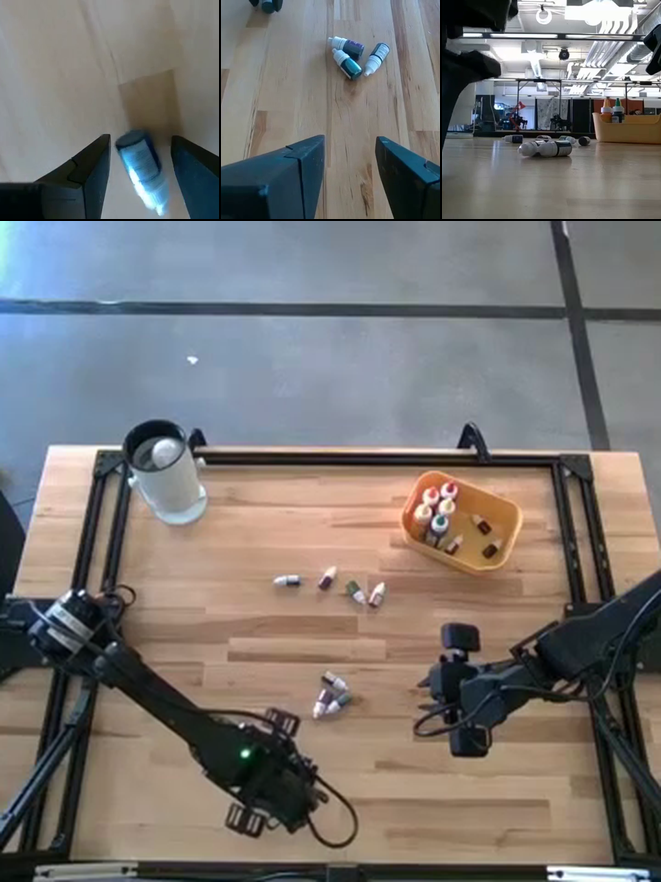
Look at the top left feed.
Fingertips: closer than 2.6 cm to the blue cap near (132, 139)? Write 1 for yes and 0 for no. 1
